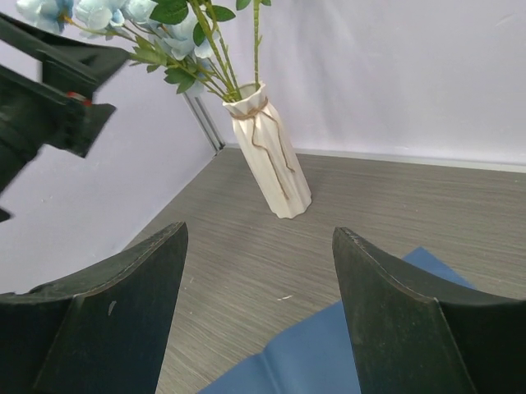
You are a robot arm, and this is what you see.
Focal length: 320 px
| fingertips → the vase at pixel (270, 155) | 363 mm |
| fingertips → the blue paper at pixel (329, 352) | 308 mm |
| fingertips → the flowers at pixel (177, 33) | 304 mm |
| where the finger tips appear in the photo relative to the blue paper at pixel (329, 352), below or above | above |
